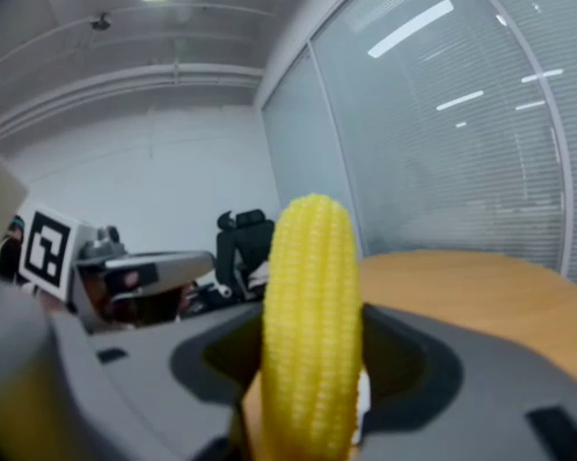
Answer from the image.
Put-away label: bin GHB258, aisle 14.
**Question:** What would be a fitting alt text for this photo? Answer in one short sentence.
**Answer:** A yellow corn cob stands in front of a robot gripper, with a wooden table and glass partition behind it.

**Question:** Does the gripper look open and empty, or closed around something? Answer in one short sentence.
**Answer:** The gripper looks closed around a corn cob.

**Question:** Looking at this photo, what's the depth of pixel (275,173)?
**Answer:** 196.4 centimetres from the camera.

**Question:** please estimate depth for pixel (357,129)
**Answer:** Maybe 87.2 centimetres.

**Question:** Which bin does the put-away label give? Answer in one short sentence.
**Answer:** The label gives bin GHB258.

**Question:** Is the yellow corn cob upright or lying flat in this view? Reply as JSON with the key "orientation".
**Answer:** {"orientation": "upright"}

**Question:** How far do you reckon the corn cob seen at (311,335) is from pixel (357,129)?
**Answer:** About 108.9 centimetres, straight-line.

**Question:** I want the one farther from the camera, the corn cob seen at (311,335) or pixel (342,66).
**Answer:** Looks like pixel (342,66).

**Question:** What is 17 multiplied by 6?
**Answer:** It is 102.

